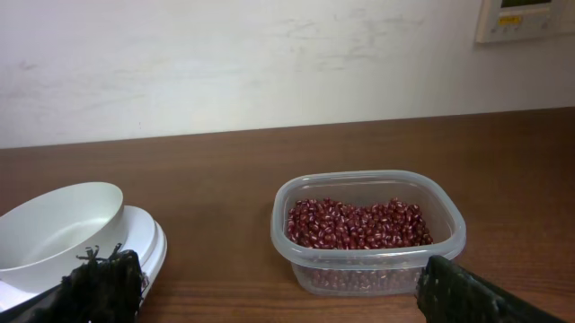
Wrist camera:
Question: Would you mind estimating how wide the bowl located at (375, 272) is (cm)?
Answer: The bowl located at (375, 272): about 15.4 cm.

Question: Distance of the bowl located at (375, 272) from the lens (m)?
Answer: It's about 0.234 m away.

